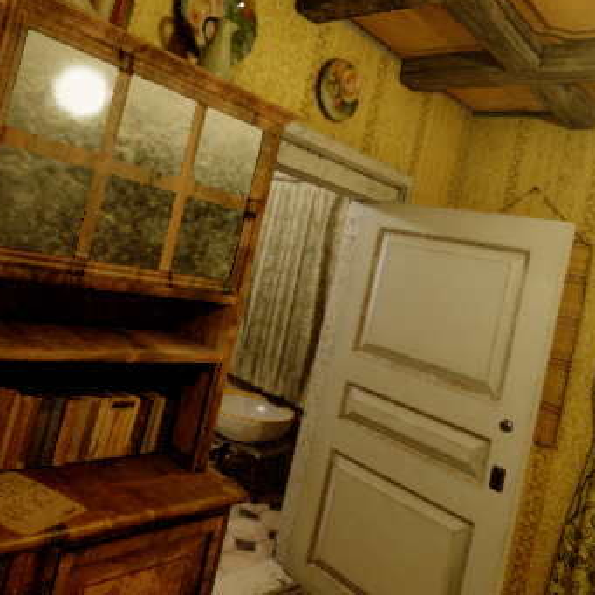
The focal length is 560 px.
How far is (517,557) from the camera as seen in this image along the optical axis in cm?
325

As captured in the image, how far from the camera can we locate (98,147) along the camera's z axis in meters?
1.44

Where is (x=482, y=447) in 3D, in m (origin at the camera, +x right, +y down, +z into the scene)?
(0.82, 0.64, 2.55)

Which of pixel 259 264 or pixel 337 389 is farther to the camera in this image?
pixel 259 264

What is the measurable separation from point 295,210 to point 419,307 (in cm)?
198

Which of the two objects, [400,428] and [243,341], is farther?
[243,341]

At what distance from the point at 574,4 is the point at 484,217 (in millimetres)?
962

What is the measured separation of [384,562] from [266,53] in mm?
2423

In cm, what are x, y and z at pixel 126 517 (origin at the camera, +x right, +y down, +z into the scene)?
(-45, 57, 158)

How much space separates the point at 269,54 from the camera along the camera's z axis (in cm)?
232

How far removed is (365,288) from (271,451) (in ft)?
5.43

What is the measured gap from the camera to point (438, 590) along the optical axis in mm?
2627

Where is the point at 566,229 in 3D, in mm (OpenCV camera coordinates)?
(1148, -301, 2341)

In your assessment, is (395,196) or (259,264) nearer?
(395,196)

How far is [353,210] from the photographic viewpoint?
3.18 m

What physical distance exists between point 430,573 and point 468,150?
8.08 feet

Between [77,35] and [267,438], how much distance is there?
3204 millimetres

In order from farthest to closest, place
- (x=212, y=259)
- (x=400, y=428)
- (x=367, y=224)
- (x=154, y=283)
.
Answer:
(x=367, y=224), (x=400, y=428), (x=212, y=259), (x=154, y=283)

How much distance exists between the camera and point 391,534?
2.81 metres

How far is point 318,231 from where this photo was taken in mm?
4289

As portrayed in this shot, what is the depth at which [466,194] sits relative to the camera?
3600 millimetres

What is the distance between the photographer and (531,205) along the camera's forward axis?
3309mm

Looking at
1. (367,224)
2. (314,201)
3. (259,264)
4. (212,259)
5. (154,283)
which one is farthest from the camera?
(259,264)
